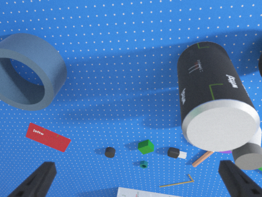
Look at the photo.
Prompt: Between the plug at (176, 153) and the can at (213, 100), which is further from where the shot was taken?
Response: The plug

Prompt: I'm checking: the cap at (110, 152) further than 30 inches from the camera?
Response: No

Prompt: Find the distance between point (153, 175) and the cap at (110, 152).
Response: Roughly 5.0 inches

Prompt: Which is the more faraway one, the nut at (143, 164) or point (7, 156)?
Response: Point (7, 156)

